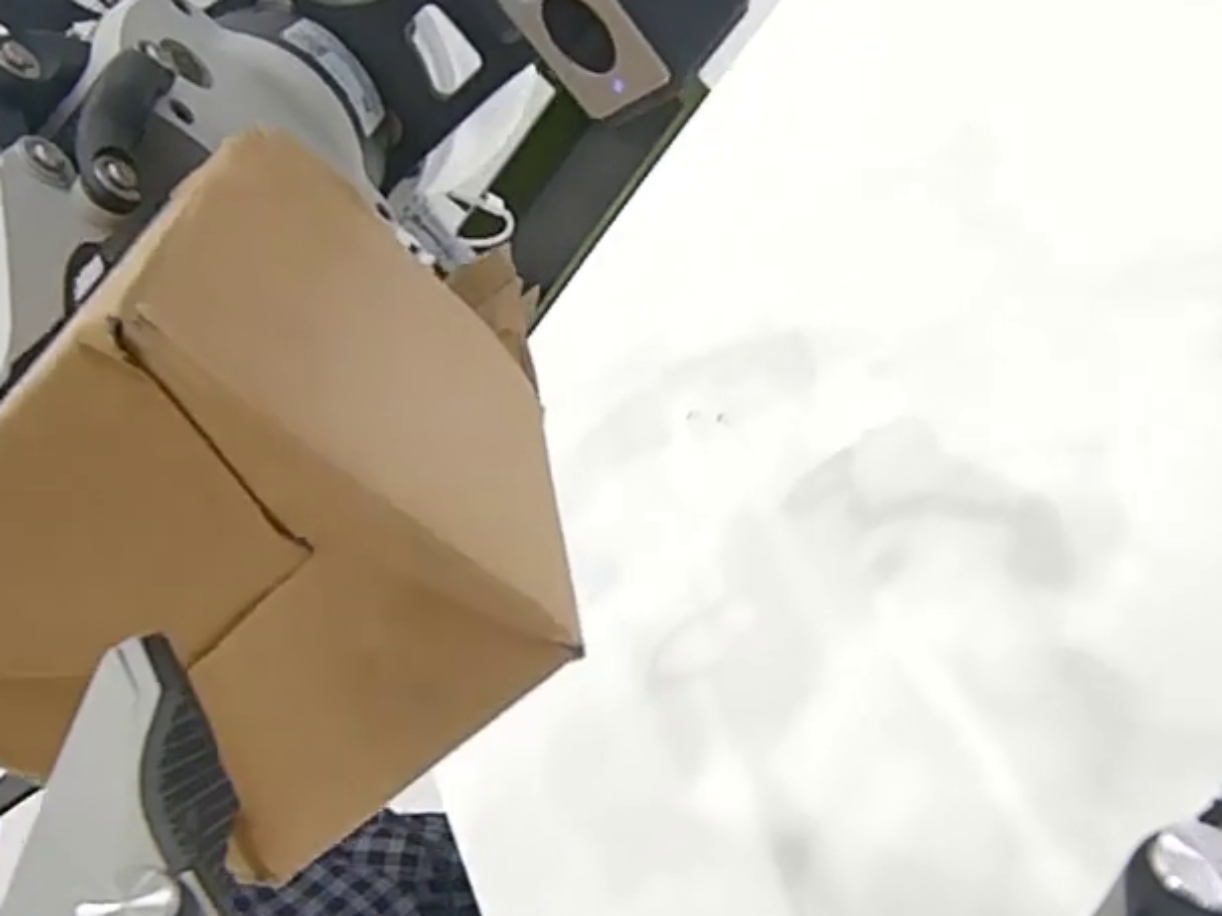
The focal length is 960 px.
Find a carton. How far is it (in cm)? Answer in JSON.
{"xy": [272, 451], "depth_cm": 12.2}
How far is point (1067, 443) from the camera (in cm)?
34.3
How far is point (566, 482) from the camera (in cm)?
55.1
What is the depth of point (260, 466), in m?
0.12
